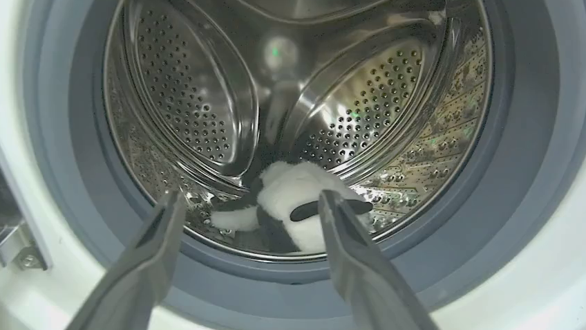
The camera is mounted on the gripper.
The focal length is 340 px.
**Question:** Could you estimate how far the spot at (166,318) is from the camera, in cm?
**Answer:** 26.5cm

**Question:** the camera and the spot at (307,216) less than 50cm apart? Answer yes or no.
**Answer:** yes

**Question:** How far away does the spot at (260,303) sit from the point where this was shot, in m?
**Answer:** 0.287m

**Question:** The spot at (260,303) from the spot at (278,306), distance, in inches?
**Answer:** 0.6in

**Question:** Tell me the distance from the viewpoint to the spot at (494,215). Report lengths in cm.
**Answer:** 24.4cm

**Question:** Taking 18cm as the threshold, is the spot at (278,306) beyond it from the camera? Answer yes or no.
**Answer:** yes

